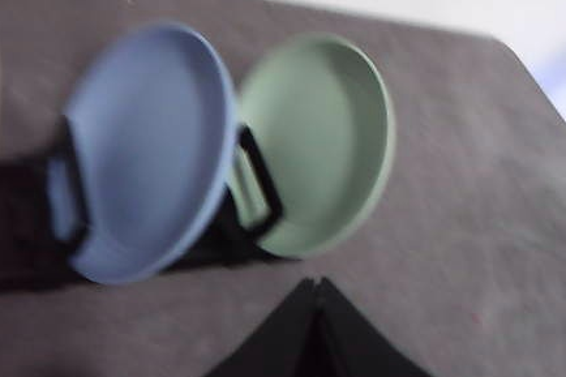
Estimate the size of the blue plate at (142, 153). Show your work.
Real span ≈ 19.7 cm
Opposite edges: (103, 283), (183, 27)
Span in pixels = √((183 - 103)² + (283 - 27)²) = 268 px
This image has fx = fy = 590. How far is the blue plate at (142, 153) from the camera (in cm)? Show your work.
Depth = focal length · real span / span in pixels = 590 · 19.7 / 268 = 43.4 cm
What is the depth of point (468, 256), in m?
0.70
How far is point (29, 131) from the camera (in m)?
0.52
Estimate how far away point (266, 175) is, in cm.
52.0
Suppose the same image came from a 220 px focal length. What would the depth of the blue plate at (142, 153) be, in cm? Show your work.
Depth = focal length · real span / span in pixels = 220 · 19.7 / 268 = 16.2 cm
